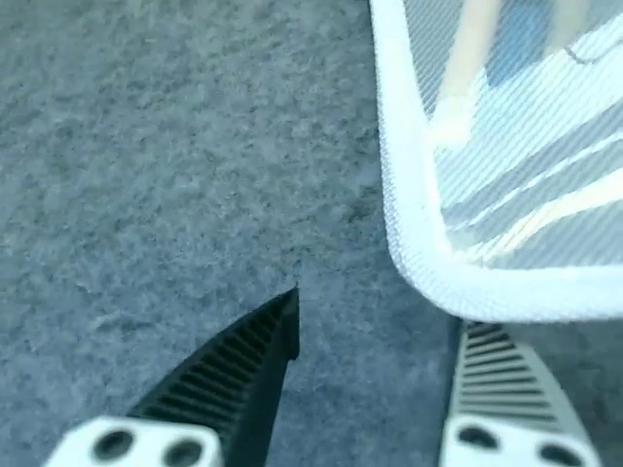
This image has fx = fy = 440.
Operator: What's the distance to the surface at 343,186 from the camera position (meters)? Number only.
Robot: 0.167
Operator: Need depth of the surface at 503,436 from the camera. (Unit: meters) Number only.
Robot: 0.071
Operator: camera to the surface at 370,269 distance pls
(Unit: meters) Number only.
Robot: 0.157
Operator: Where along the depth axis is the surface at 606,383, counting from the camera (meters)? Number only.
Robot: 0.134
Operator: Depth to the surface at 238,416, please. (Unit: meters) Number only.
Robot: 0.085
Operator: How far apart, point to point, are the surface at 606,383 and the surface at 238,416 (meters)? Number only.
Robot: 0.116
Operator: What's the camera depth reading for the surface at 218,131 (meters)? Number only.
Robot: 0.185
